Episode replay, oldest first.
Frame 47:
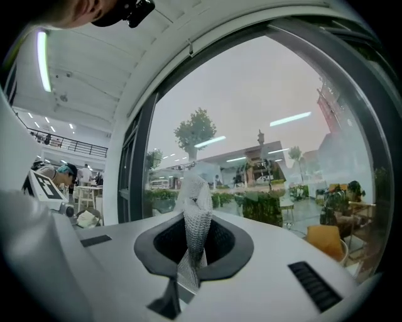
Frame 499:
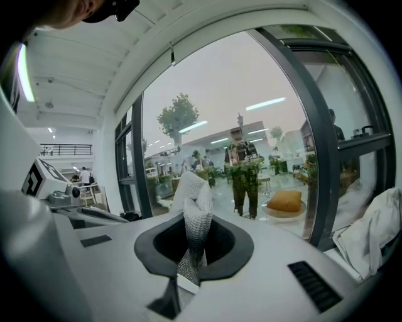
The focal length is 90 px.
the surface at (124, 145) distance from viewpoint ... 132 cm
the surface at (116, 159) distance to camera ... 147 cm
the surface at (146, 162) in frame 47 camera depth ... 90 cm
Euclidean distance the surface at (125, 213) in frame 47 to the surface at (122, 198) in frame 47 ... 24 cm
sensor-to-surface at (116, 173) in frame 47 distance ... 132 cm
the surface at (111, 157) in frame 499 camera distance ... 143 cm
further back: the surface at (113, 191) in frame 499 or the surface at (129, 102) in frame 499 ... the surface at (113, 191) in frame 499
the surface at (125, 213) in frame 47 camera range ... 119 cm
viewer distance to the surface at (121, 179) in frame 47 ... 126 cm
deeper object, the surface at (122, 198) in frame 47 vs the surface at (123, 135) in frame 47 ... the surface at (123, 135) in frame 47
